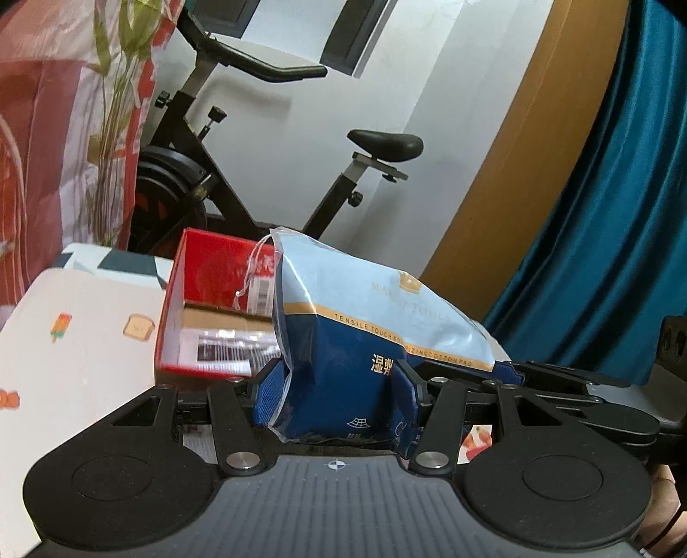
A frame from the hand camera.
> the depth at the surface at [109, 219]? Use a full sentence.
The surface at [109, 219] lies at roughly 591 mm from the camera.
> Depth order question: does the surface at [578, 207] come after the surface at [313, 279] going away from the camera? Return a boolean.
True
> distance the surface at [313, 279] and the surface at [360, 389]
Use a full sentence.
The direct distance between the surface at [313, 279] and the surface at [360, 389] works out to 55 mm.
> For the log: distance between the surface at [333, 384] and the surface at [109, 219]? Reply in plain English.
Straight-line distance, the surface at [333, 384] to the surface at [109, 219]: 720 mm.
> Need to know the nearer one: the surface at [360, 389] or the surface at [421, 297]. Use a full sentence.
Between the surface at [360, 389] and the surface at [421, 297], the one closer to the camera is the surface at [360, 389].
